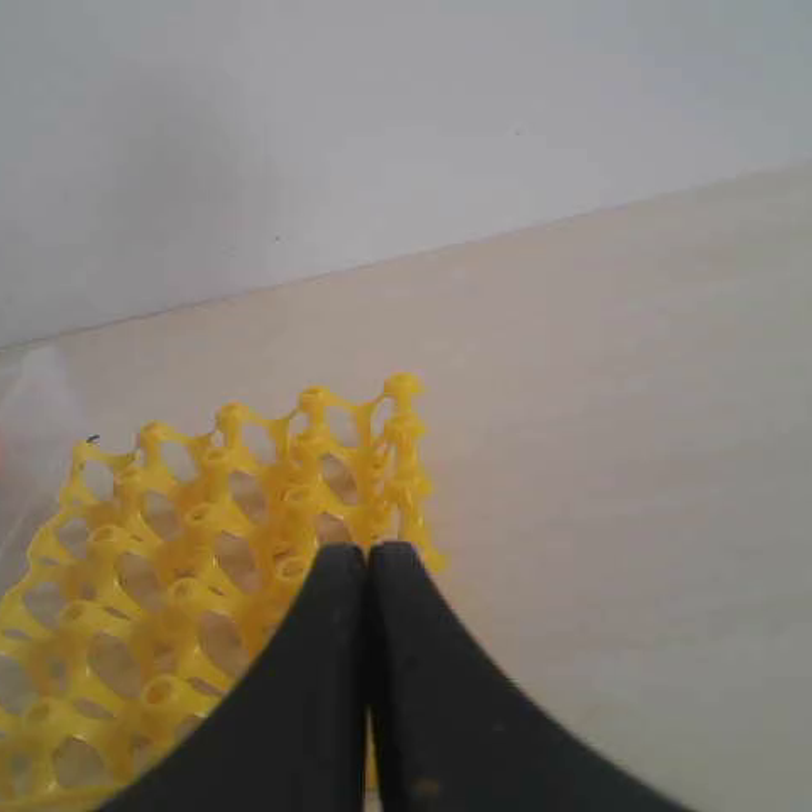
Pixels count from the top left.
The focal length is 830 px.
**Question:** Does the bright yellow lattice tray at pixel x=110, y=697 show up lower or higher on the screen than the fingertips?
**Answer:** lower

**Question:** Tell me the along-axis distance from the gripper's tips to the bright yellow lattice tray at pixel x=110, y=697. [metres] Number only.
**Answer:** 0.183

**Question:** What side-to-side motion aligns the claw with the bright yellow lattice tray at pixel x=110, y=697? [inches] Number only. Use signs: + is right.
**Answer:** -4.0

